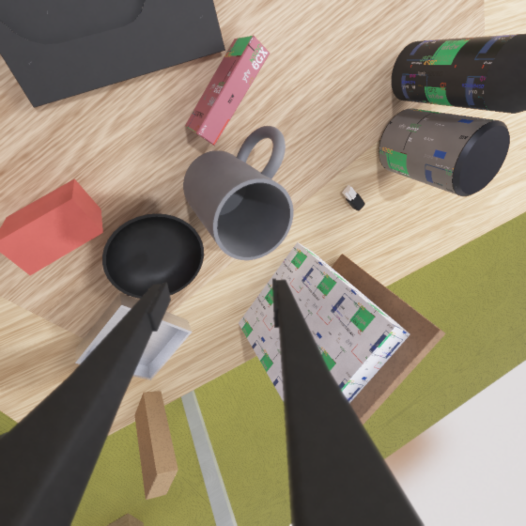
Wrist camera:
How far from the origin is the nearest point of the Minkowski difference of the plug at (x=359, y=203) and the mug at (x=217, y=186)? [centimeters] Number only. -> 12.7
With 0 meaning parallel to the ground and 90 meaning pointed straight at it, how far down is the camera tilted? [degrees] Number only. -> 50
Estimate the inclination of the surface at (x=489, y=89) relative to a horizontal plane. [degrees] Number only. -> 90
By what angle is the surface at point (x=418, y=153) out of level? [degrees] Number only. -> 90
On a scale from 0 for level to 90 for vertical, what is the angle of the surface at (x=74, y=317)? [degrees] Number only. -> 0
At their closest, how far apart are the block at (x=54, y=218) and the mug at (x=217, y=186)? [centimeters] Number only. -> 7.6
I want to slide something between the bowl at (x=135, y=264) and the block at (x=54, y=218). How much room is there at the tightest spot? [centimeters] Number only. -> 1.4
